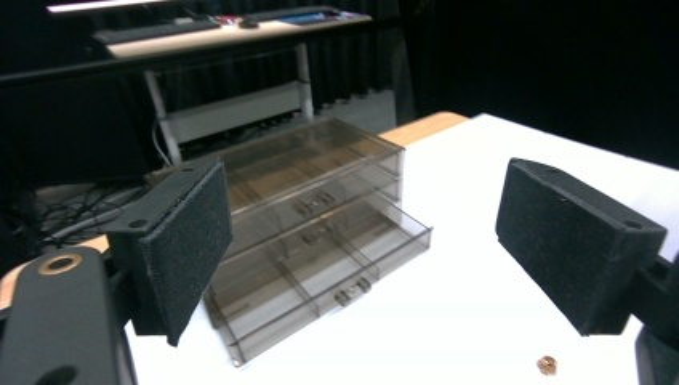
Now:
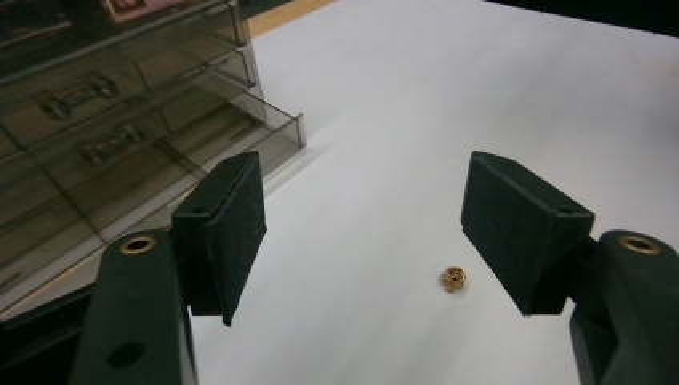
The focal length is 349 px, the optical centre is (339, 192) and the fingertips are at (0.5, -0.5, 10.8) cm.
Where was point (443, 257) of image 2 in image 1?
[539, 347]
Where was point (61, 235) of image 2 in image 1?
[271, 283]
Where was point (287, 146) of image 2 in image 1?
[417, 247]
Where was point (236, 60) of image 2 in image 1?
[392, 185]
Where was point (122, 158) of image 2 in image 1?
[322, 240]
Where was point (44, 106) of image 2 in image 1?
[298, 208]
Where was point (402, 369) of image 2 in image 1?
out of view
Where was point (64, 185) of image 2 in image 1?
[289, 253]
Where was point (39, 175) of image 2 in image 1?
[280, 246]
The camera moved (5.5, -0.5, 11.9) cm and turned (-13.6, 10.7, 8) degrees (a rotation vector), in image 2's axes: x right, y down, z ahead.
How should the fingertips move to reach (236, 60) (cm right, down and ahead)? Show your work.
Same point in image 1: (392, 185)
Lens distortion: small
With the camera's turn undone = (392, 185) rotated by (13.6, -10.7, -8) degrees = (320, 98)
Disparity in x = 320 - 236 = 84 px
Pixels from centre = 320 - 339 = -19 px
Depth = (focal length · move right - pixels from centre · move ahead) / disparity = (349 · 5.5 - (-19) · 11.9) / 84 = (1919.5 - (-226.1)) / 84 = 2145.6 / 84 = 25.5 cm
Right of the camera ≈ -7.7 cm
Down from the camera ≈ -9.8 cm
From the fingertips = (right, down, depth) - fingertips = (-7.7, -9.8, 25.5) - (0.5, -0.5, 10.8) = (-8.2, -9.3, 14.7) cm
Between the fingers? no
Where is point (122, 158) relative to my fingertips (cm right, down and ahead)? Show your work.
Same point in image 1: (322, 240)
Lens distortion: small
With the camera's turn undone = (322, 240) rotated by (13.6, -10.7, -8) degrees = (257, 164)
Disparity in x = 257 - 122 = 135 px
Pixels from centre = 257 - 339 = -82 px
Depth = (focal length · move right - pixels from centre · move ahead) / disparity = (349 · 5.5 - (-82) · 11.9) / 135 = (1919.5 - (-975.8)) / 135 = 2895.3 / 135 = 21.4 cm
Right of the camera ≈ -13.4 cm
Down from the camera ≈ -2.2 cm
From the fingertips = (right, down, depth) - fingertips = (-13.4, -2.2, 21.4) - (0.5, -0.5, 10.8) = (-13.9, -1.7, 10.6) cm
Between the fingers? no
